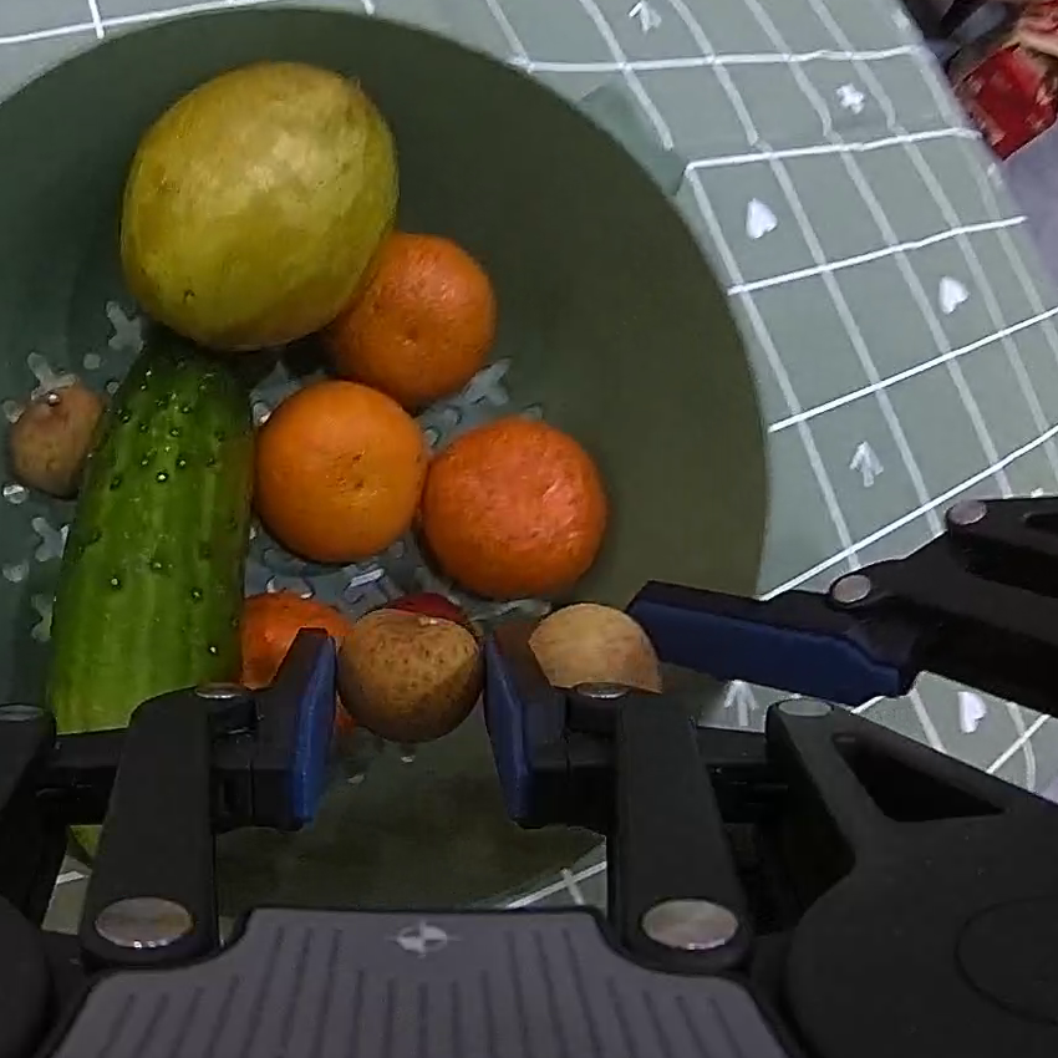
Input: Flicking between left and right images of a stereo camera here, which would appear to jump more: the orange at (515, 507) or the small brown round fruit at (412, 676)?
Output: The small brown round fruit
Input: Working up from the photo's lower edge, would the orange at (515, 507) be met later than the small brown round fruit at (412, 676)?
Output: Yes
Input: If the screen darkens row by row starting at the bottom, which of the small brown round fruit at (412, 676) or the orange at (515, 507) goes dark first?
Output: The small brown round fruit
